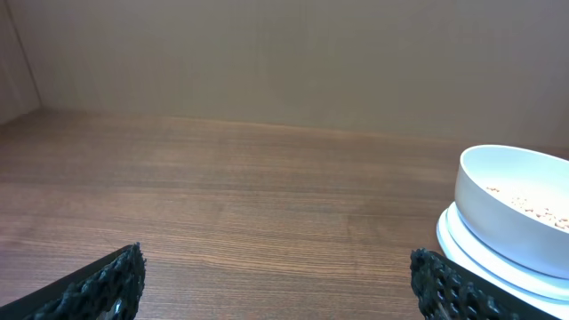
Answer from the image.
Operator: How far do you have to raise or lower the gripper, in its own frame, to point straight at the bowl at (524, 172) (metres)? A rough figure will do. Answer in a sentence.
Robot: For the arm to point straight at the bowl at (524, 172), its up/down shift in the tool frame is 0.10 m down.
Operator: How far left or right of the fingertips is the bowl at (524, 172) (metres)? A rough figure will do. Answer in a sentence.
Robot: The left/right displacement of the bowl at (524, 172) relative to the tool tip is 0.30 m right.
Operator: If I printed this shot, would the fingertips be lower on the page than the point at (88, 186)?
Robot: Yes.
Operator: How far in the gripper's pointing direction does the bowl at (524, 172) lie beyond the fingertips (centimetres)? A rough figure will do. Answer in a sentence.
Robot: Moving straight along its axis, the tool tip reaches the level of the bowl at (524, 172) after 24 cm.
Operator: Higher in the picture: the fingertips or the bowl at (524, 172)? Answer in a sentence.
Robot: The bowl at (524, 172) is higher in the picture.
